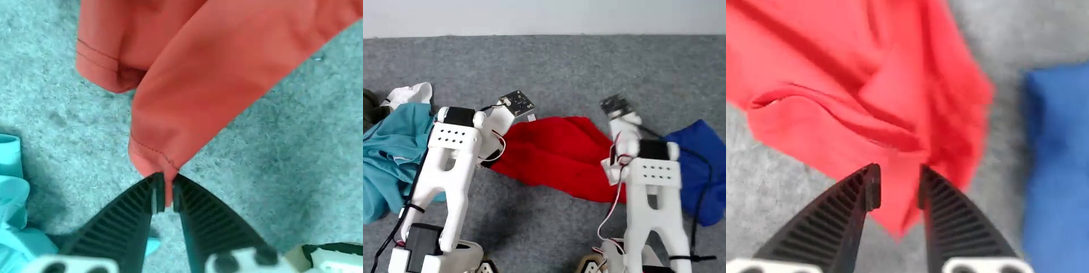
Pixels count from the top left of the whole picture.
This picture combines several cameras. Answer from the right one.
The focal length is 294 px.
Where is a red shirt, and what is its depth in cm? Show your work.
Position in the image: (840, 66)
Opposite edges: (730, 102), (991, 102)
Apparent span = 991 - 730 = 261 px
True span ~ 16.3 cm
Depth = focal length * true span / apparent span = 294 * 16.3 / 261 = 18.4 cm
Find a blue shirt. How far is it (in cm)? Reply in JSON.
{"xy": [1068, 165], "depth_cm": 18.2}
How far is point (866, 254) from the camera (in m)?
0.213
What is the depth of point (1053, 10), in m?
0.187
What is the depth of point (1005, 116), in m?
0.200
